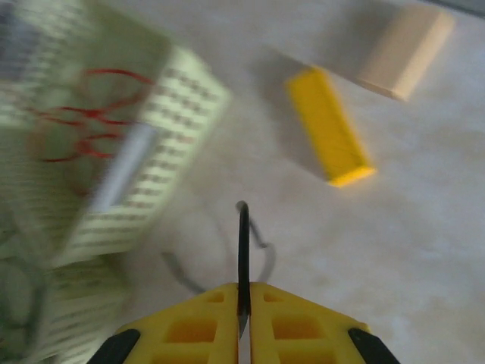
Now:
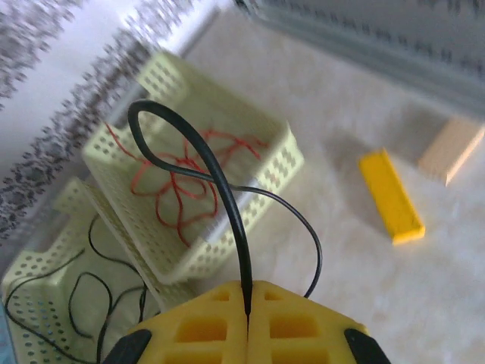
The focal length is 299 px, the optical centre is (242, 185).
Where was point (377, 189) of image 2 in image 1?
[310, 119]
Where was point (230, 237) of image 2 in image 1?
[140, 200]
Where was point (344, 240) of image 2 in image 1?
[277, 190]
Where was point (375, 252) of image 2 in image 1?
[313, 202]
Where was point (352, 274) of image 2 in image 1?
[286, 232]
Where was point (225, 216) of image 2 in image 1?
[108, 176]
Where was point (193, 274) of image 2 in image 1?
[102, 251]
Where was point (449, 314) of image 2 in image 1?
[402, 272]
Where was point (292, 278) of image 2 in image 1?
[220, 243]
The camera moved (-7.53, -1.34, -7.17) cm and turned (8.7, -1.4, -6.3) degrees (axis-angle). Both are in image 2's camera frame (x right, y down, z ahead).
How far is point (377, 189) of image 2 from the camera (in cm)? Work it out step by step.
Match in image 1: (310, 119)
Lens distortion: small
Without the rotation = (310, 119) rotated by (-8.7, 1.4, 6.3) degrees = (321, 173)
Parallax in x = 321 - 377 = -56 px
Pixels from centre = 321 - 242 = 79 px
Depth = (focal length * move right - pixels from centre * move ahead) / parallax = (299 * (-7.53) - 79 * (-7.17)) / (-56) = (-2251.47 - (-566.43)) / (-56) = -1685.04 / (-56) = 30.1 cm
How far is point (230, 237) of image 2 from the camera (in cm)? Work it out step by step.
Match in image 1: (140, 200)
Lens distortion: small
Without the rotation = (140, 200) rotated by (-8.7, 1.4, 6.3) degrees = (143, 235)
Parallax in x = 143 - 230 = -87 px
Pixels from centre = 143 - 242 = -99 px
Depth = (focal length * move right - pixels from centre * move ahead) / parallax = (299 * (-7.53) - (-99) * (-7.17)) / (-87) = (-2251.47 - 709.83) / (-87) = -2961.3 / (-87) = 34.0 cm
